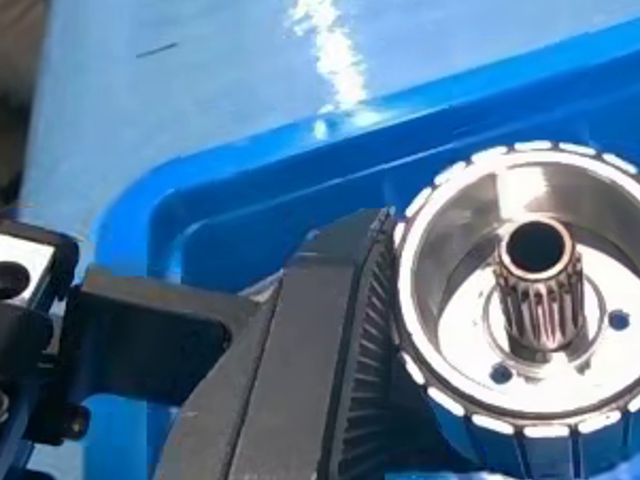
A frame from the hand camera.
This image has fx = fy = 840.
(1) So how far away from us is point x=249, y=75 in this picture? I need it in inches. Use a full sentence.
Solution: Point x=249, y=75 sits 13.2 inches from the camera.
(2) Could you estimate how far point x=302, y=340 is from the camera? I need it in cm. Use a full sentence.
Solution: Point x=302, y=340 is at a depth of 7.3 centimetres.
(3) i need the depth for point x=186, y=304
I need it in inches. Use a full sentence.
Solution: Seen from the camera, point x=186, y=304 lies at a depth of 5.6 inches.
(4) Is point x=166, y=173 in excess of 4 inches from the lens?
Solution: Yep
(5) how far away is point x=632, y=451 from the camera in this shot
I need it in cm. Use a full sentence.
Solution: Point x=632, y=451 sits 8.7 centimetres from the camera.
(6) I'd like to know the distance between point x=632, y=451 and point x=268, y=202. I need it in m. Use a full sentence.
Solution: The segment joining point x=632, y=451 and point x=268, y=202 has a length of 0.138 metres.
